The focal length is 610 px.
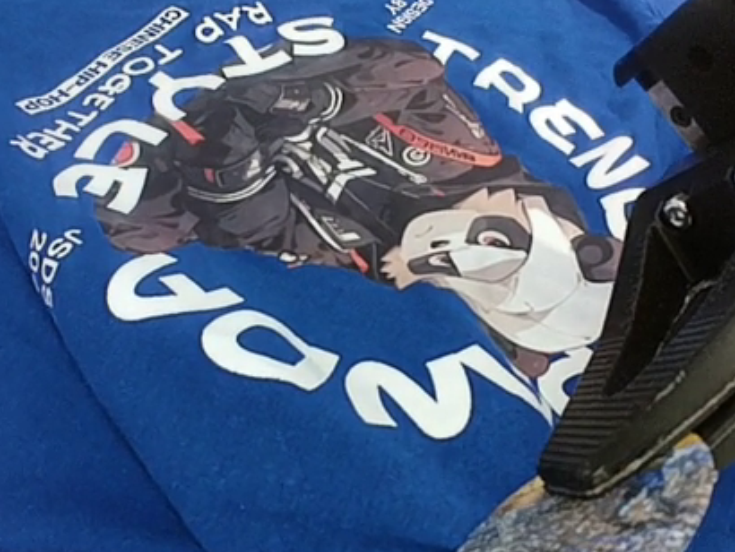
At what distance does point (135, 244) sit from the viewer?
0.570ft

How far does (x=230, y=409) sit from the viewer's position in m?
0.138

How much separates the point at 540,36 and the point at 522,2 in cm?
3.0

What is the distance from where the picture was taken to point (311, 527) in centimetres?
12.2

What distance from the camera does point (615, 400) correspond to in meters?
0.082

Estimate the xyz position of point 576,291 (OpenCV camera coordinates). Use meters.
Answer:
(0.071, 0.005, 0.197)

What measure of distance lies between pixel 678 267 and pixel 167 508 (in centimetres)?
13.1

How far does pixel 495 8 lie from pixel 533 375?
8.12 inches

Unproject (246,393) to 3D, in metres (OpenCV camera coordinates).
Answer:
(-0.029, 0.028, 0.141)

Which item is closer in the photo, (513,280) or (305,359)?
(305,359)

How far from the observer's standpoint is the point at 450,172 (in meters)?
0.219

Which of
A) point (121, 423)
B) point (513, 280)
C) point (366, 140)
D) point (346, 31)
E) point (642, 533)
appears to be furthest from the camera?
point (346, 31)

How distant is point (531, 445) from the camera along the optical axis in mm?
152

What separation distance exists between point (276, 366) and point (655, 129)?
0.205 meters

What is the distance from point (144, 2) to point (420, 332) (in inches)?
8.21

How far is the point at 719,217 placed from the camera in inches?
4.01

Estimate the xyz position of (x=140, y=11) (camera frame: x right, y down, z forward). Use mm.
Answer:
(-106, -123, 252)

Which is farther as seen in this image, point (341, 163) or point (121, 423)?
point (341, 163)

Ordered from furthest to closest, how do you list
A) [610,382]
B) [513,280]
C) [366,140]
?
[366,140]
[513,280]
[610,382]

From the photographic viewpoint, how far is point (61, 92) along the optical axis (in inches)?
8.52

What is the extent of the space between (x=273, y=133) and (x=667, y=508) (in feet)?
0.611

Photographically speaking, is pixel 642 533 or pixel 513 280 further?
pixel 513 280

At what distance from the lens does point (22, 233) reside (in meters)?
0.171
